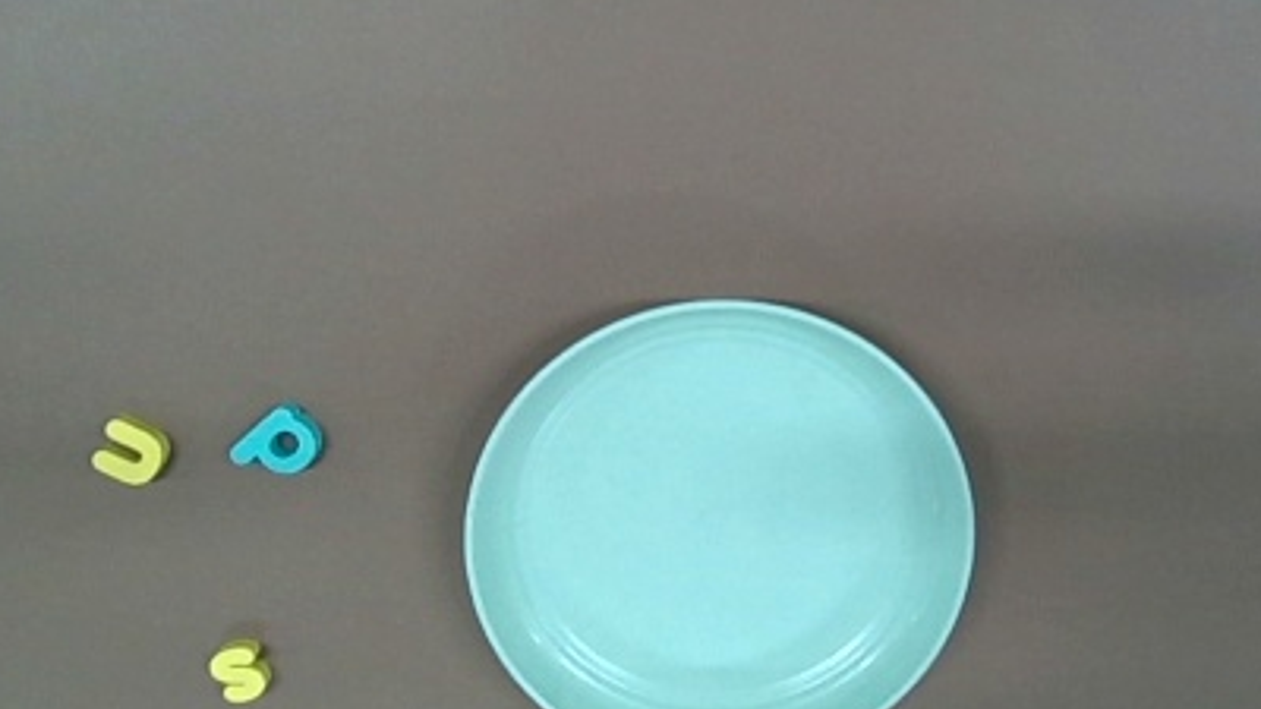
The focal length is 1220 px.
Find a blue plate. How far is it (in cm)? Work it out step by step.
Pixel: (720, 524)
Edge pixels: (468, 535), (972, 535)
Size in the image = 972 - 468 = 504 px
Real size ≈ 19.7 cm
Distance = focal length * real size / size in the image = 1220 * 19.7 / 504 = 47.7 cm
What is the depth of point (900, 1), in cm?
44.9
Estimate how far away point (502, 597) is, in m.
0.484
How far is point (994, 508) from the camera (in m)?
0.500
